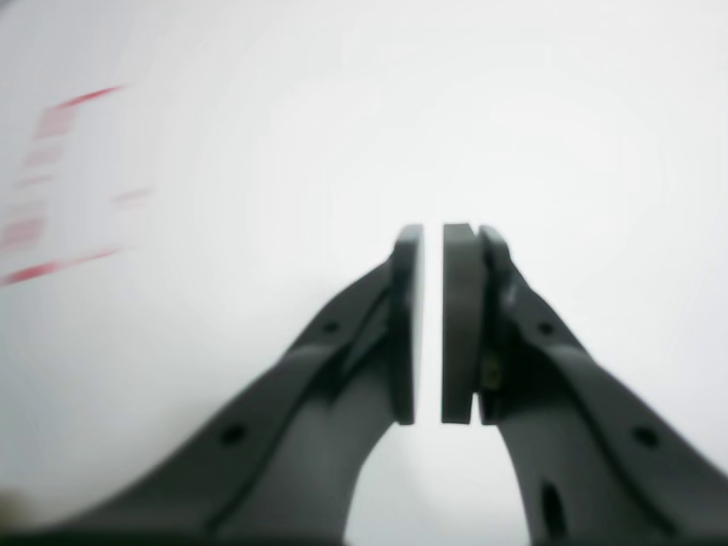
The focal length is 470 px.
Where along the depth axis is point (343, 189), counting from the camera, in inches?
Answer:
9.6 inches, roughly.
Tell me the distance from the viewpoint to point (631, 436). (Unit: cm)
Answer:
I'd estimate 5.6 centimetres.
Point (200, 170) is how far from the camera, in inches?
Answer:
Maybe 11.4 inches.
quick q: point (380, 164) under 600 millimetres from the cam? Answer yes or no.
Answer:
Yes
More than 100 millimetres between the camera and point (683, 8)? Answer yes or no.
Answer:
Yes
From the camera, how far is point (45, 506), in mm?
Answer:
The depth is 216 millimetres.
